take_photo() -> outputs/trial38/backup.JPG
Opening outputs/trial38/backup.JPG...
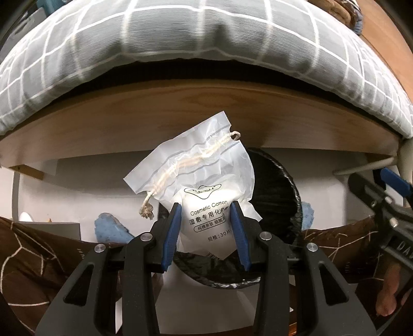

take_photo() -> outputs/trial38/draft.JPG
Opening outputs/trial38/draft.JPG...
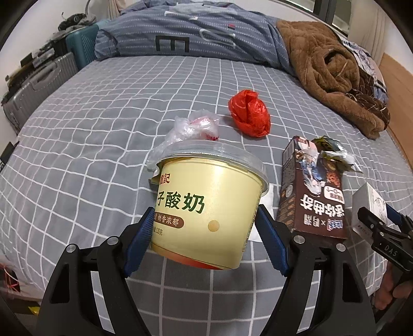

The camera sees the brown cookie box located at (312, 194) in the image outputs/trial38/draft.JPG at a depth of 160 millimeters.
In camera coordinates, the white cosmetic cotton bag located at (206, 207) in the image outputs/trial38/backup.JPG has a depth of 112 millimeters.
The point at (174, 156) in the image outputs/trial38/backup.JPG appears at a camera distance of 125 millimeters.
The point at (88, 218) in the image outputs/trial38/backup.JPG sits 473 millimeters from the camera.
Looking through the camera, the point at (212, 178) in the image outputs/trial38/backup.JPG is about 129 millimeters away.
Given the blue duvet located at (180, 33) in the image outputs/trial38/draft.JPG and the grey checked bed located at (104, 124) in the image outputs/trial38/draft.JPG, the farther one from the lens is the blue duvet.
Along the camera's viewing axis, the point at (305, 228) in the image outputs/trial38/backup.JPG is 489 millimeters out.
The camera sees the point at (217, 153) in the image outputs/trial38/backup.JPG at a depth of 132 millimeters.
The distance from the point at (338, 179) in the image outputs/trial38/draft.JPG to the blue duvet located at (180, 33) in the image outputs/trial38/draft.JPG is 737 millimeters.
